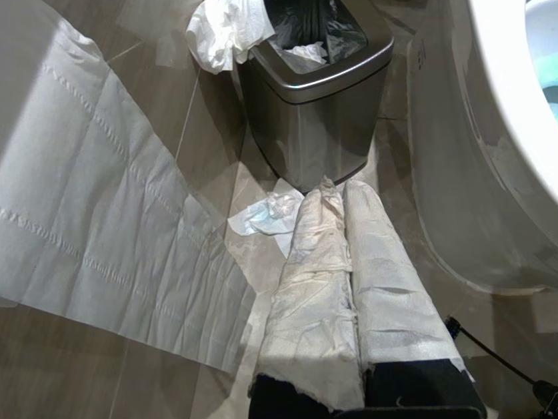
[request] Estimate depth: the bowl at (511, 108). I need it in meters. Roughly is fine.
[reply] It's about 0.36 m away.
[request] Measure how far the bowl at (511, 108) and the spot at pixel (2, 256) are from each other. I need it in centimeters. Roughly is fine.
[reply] That's roughly 38 cm.
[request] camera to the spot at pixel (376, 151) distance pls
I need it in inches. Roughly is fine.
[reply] Estimated at 34 in.
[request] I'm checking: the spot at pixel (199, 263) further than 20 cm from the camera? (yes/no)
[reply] Yes
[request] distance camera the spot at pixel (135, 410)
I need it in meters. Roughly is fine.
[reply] It's 0.48 m away.
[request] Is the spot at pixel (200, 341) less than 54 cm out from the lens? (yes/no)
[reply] Yes
